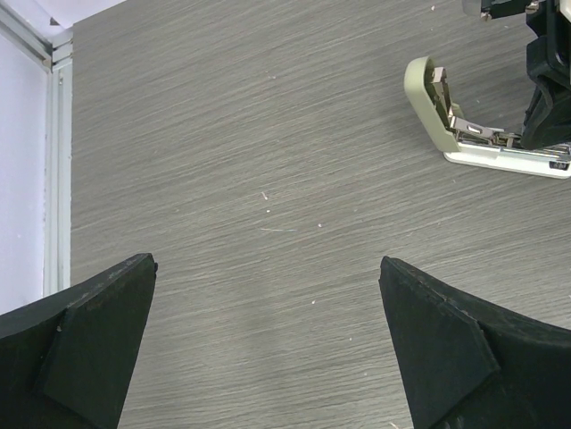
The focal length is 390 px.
- Pick the farther one: the spot at pixel [335, 89] or the spot at pixel [136, 281]. Return JSON.
- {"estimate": "spot at pixel [335, 89]"}
- distance camera the spot at pixel [467, 231]
I need it in cm. Return JSON.
- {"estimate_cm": 34.0}
- How far does the camera sit from the spot at pixel [181, 236]? I need it in cm. Return JSON.
- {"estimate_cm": 41.1}
- Between the spot at pixel [136, 281] and the spot at pixel [273, 398], what's the distance? I need it in cm. Return JSON.
- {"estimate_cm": 25.6}
- Find the distance between the spot at pixel [335, 89] and the spot at pixel [181, 236]. I need it in cm. Return JSON.
- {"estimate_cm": 22.9}
- Which object has the greater depth, the spot at pixel [273, 398] or the spot at pixel [319, 164]? Return JSON.
- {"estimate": "spot at pixel [319, 164]"}
- please estimate depth for the spot at pixel [313, 211]
I need it in cm. Return JSON.
- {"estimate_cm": 38.2}
- Give the 3D distance separating the spot at pixel [467, 231] and the spot at pixel [319, 164]. I need it in cm. Return JSON.
- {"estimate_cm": 15.0}
